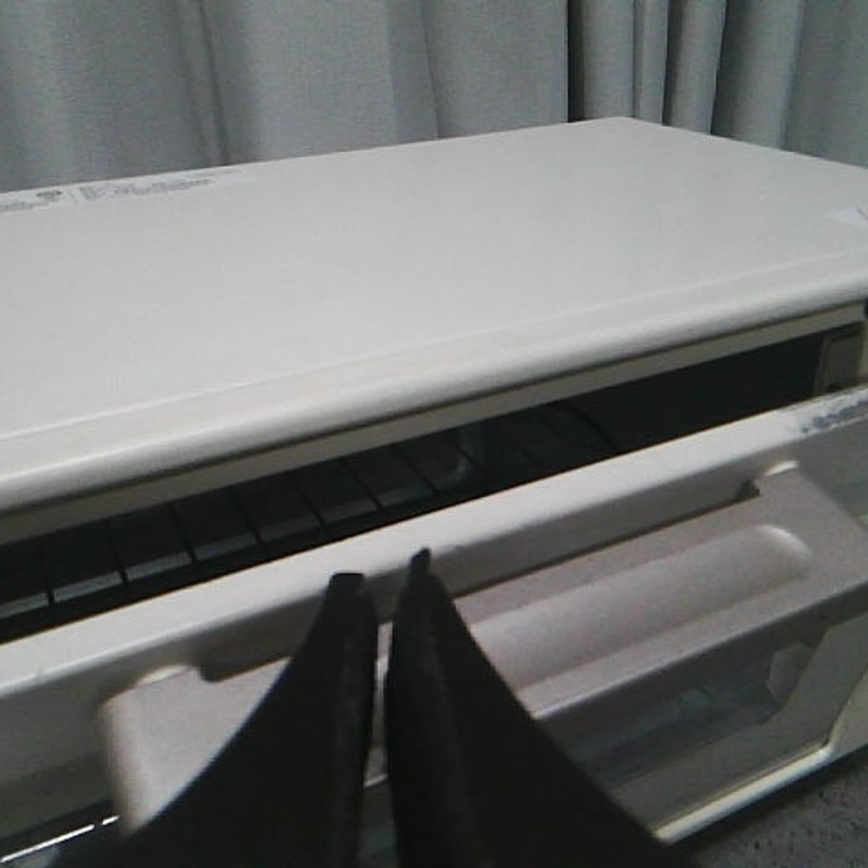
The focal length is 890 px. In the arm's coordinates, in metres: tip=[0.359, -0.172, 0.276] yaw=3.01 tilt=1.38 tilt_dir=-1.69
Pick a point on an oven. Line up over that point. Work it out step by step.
Oven: at (626, 366)
Spot straight below the gripper: (381, 726)
Error right in the picture ≈ 0.055 m
Error up in the picture ≈ 0.090 m
Picture right, in the arm's axes = (cos(yaw), sin(yaw)) = (cos(3.01), sin(3.01)) = (-0.991, 0.131)
Picture up, in the arm's axes = (-sin(yaw), cos(yaw)) = (-0.131, -0.991)
Move = error right · picture right + error up · picture up = 0.055 · (-0.991, 0.131) + 0.090 · (-0.131, -0.991) = (-0.066, -0.082) m
Target = tip + move = (0.359, -0.172) + (-0.066, -0.082) = (0.293, -0.254) m
Length of the move = √((-0.066)² + (-0.082)²) = 0.105 m
Lined up before moving (within 0.02 m)? 0.105 ≥ 0.02, so no
